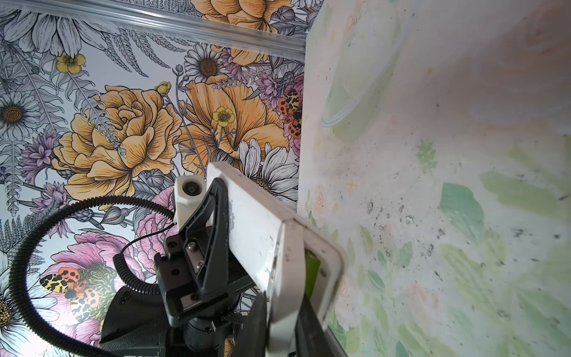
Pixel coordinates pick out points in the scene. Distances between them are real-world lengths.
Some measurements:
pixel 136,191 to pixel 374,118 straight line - 644 millimeters.
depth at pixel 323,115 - 481 millimeters.
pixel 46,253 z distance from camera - 553 millimeters.
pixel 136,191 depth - 590 millimeters.
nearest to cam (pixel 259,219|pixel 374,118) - Pixel 259,219.
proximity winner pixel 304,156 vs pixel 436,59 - Pixel 436,59.
